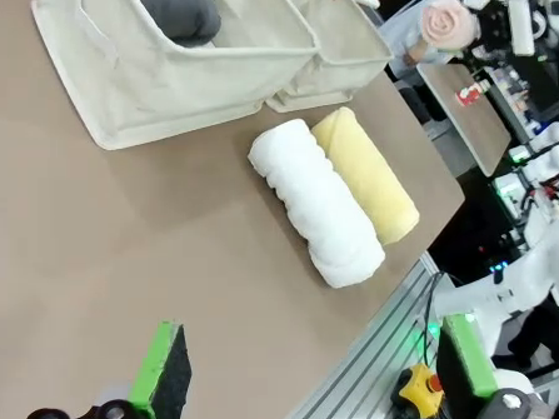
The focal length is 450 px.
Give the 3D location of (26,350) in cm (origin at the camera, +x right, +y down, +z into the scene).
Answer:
(-18.7, 10.3, 28.7)

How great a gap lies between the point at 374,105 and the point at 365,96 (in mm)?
29

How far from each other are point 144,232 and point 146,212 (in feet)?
0.072

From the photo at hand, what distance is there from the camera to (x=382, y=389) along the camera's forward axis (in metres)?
0.745

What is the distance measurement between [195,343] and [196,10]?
39.4 cm

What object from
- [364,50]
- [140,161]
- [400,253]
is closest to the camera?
[140,161]

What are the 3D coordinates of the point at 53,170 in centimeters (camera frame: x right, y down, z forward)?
(-20.3, -3.4, 37.1)

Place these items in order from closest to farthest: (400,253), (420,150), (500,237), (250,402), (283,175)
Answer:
(250,402), (283,175), (400,253), (420,150), (500,237)

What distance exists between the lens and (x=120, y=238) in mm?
390

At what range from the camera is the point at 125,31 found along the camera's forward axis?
0.358 metres

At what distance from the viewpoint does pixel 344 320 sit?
54.4 cm

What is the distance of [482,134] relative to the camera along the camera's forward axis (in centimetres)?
210.3

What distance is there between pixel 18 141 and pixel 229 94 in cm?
23.3

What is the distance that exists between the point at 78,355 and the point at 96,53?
26.8 centimetres

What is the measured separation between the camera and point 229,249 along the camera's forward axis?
0.474 m

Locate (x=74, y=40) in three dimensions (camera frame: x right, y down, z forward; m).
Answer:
(-0.205, -0.166, 0.398)

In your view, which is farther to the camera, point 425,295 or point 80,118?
point 425,295

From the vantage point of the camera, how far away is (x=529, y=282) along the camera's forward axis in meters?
0.855

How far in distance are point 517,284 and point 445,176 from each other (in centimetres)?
31.8

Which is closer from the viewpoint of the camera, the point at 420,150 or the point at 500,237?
the point at 420,150

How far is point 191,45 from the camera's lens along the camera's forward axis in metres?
0.563

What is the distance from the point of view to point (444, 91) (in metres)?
1.967

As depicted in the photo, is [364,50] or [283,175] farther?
[364,50]
